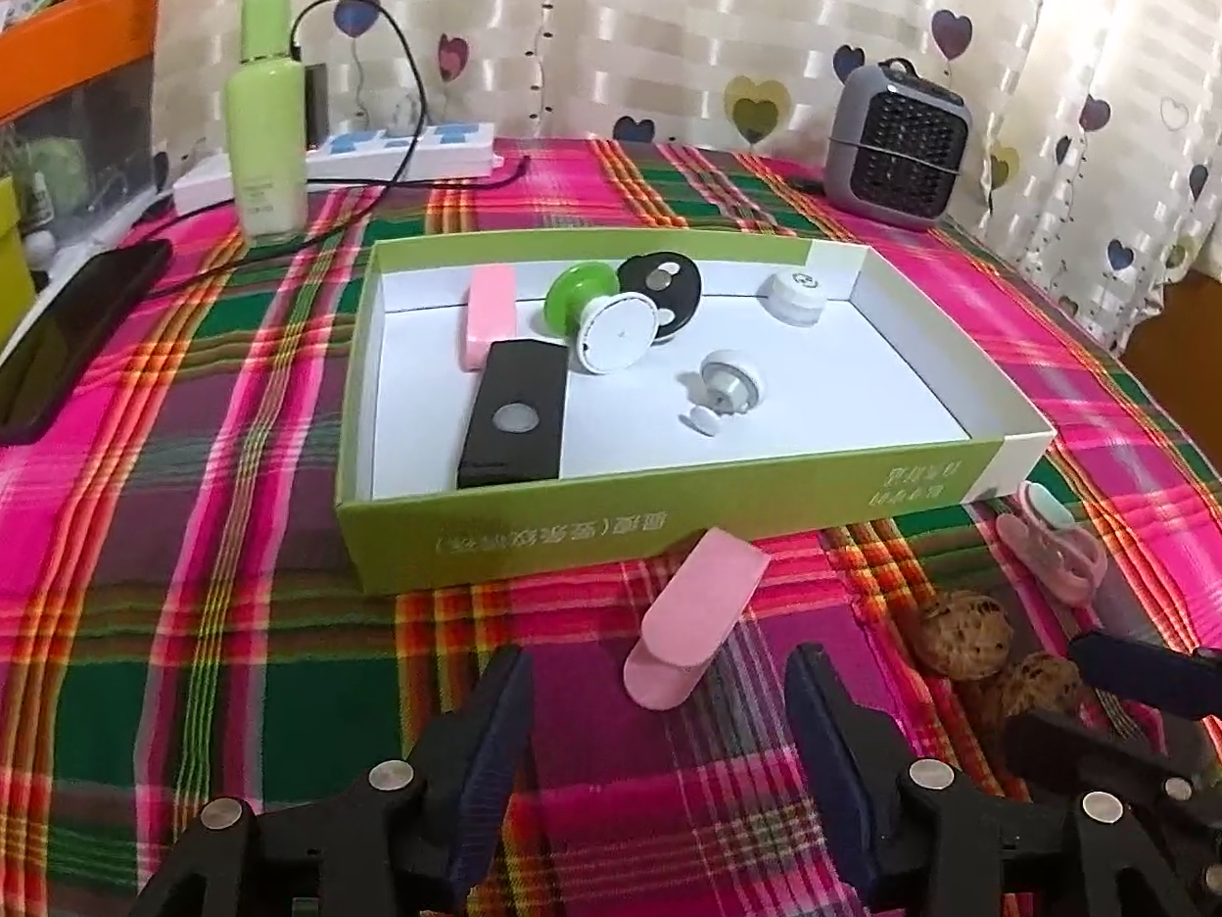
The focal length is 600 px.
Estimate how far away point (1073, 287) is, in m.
0.764
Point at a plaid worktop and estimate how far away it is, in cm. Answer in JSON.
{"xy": [170, 642], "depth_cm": 12.2}
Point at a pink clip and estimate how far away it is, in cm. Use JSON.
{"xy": [696, 617], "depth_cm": 13.4}
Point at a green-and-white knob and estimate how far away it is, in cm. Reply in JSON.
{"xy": [601, 318], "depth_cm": 20.0}
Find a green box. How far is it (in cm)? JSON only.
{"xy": [660, 524], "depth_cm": 15.8}
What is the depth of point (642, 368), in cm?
22.9
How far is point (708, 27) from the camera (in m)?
0.446
